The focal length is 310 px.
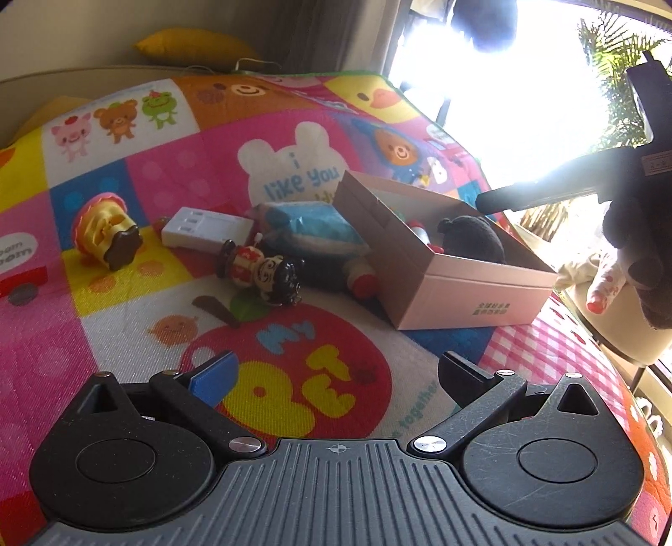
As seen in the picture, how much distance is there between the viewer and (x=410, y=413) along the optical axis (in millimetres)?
171

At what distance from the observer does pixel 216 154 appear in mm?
324

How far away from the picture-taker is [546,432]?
0.056 metres

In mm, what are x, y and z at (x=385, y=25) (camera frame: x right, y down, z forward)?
(116, -603, 566)

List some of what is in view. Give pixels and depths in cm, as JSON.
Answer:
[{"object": "doll figurine", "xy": [261, 269], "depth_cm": 21.4}, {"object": "patterned play mat", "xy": [177, 177], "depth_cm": 29.9}, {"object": "white charger", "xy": [202, 229], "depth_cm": 25.3}, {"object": "yellow cupcake toy", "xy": [105, 229], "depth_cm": 18.4}]

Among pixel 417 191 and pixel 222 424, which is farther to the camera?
pixel 417 191

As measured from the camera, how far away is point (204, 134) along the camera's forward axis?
32.0 centimetres

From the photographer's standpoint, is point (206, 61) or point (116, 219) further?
point (206, 61)

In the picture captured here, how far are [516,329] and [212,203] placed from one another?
0.353 metres

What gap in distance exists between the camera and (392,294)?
0.243 meters

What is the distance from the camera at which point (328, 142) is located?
39.8 centimetres

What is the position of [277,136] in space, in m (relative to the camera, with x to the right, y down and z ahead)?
(-0.076, -0.177, 0.363)

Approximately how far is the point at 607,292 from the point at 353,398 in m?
0.915

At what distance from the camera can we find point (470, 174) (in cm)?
57.1

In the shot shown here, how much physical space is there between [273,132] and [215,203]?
0.125 meters

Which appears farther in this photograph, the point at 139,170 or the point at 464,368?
the point at 139,170

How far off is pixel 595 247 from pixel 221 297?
3.882 feet

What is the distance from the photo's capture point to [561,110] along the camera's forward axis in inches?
50.77
